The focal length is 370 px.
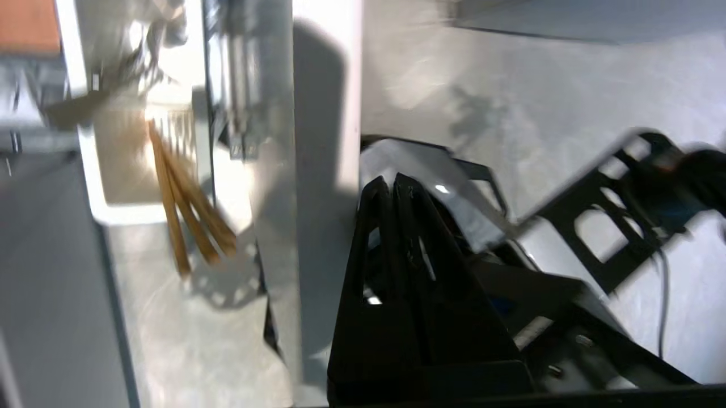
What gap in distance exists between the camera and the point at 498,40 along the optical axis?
37.56 inches

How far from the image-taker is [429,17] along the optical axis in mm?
889

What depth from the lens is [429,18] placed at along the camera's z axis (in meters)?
0.889

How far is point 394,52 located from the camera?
0.889 meters

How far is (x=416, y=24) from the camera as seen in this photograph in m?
0.885

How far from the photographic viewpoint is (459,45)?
3.056 ft

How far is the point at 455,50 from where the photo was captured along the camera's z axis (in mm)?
933

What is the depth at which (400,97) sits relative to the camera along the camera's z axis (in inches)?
36.50

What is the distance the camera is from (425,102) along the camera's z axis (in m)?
0.949
